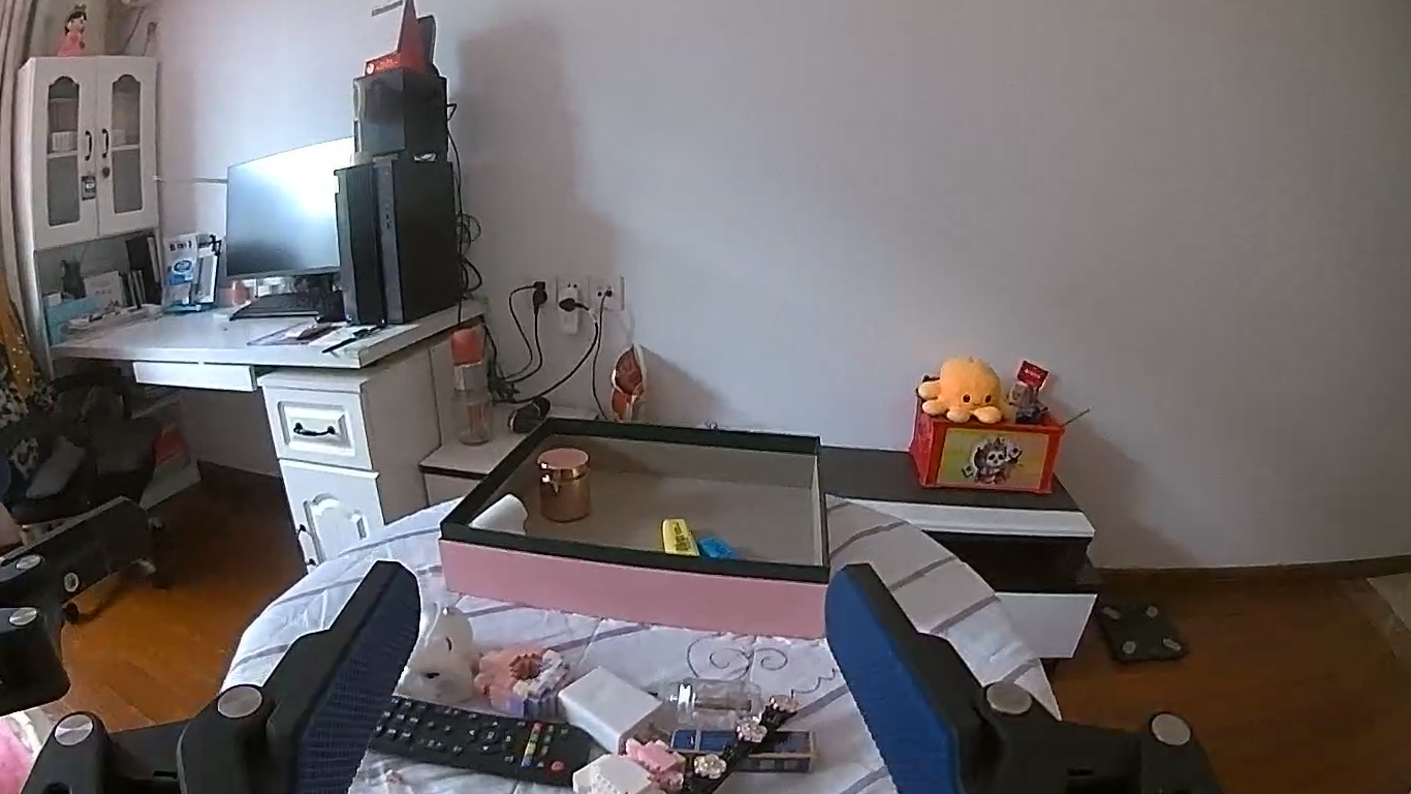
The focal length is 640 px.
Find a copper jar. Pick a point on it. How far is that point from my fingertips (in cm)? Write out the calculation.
Where the fingertips would meet: at (622, 582), depth: about 12.9 cm
Copper jar: at (567, 483), depth: about 54.3 cm
Ahead = object depth - fingertip depth = 54.3 - 12.9 = 41.4 cm
Right of the fingertips: about -4.4 cm
Down from the fingertips: about 2.9 cm
Straight-line distance = sqrt(ahead^2 + right^2 + down^2) = sqrt(41.4^2 + (-4.4)^2 + 2.9^2) = 41.7 cm
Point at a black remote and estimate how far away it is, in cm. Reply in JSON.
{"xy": [476, 736], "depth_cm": 30.6}
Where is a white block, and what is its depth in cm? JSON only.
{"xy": [608, 704], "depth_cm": 32.4}
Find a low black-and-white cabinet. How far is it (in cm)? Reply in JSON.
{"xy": [992, 516], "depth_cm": 110.2}
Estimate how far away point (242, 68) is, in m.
1.615
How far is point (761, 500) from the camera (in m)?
0.579
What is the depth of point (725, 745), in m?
0.288
